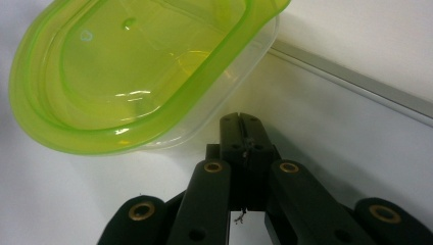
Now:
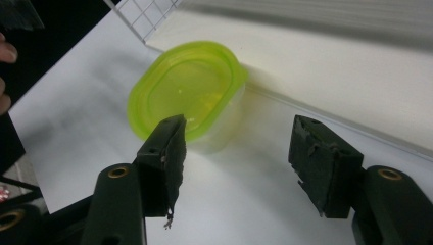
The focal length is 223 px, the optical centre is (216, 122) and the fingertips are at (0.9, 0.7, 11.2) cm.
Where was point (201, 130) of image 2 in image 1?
[165, 115]
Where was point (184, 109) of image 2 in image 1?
[135, 69]
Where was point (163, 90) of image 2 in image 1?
[101, 26]
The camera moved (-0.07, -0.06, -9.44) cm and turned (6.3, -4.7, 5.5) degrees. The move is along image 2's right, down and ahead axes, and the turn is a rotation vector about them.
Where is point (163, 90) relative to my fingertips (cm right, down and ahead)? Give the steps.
In image 1: (101, 26)
Lens distortion: small
Without the rotation = (101, 26) rotated by (-6.3, 4.7, -5.5) degrees = (120, 66)
Shift in x = 120 - 163 = -43 px
Pixels from centre = 120 - 216 = -96 px
Depth = (focal length · move right - pixels from centre · move ahead) / shift = (223 · (-0.07) - (-96) · (-9.44)) / (-43) = (-15.61 - 906.24) / (-43) = -921.85 / (-43) = 21.4 cm
Right of the camera = (x - centre x) · depth / focal length = (163 - 216) · 21.4 / 223 = -5.1 cm
Down from the camera = (y - centre y) · depth / focal length = (90 - 122) · 21.4 / 223 = -3.1 cm
Offset = (right, down, depth) - fingertips = (-5.1, -3.1, 21.4) - (0.9, 0.7, 11.2) = (-6.0, -3.8, 10.2) cm
Is that point where the fingertips would close? no
